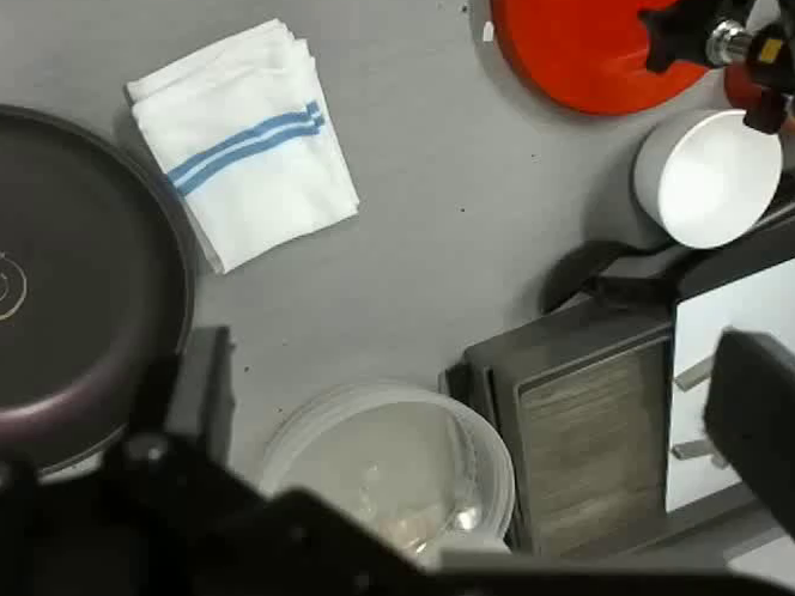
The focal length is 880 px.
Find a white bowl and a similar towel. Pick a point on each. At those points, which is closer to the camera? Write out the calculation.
White bowl: at (709, 176), depth ≈ 79.9 cm
Similar towel: at (247, 147), depth ≈ 69.5 cm
Comparison: 69.5 < 79.9
Closer to the camera: similar towel
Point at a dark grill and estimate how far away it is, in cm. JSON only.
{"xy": [588, 427], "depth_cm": 84.9}
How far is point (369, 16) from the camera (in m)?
0.708
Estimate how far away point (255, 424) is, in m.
0.819
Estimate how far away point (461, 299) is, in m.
0.835
